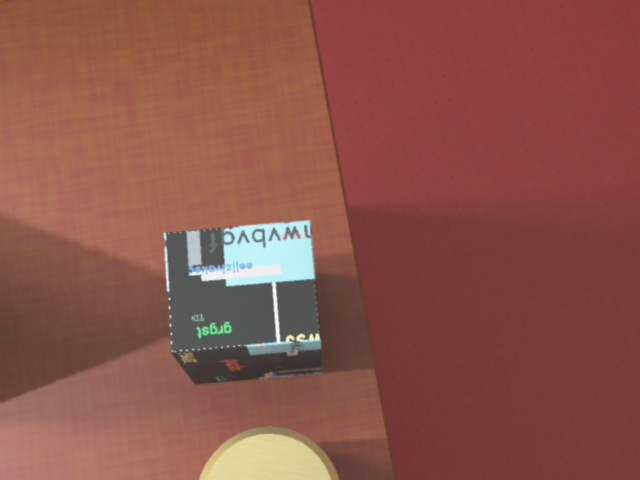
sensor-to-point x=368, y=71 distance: 1636 mm
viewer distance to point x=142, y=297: 767 mm
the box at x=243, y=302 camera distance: 642 mm
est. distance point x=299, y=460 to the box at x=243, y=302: 85 mm
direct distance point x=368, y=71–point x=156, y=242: 904 mm
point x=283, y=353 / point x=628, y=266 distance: 990 mm
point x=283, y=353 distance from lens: 668 mm
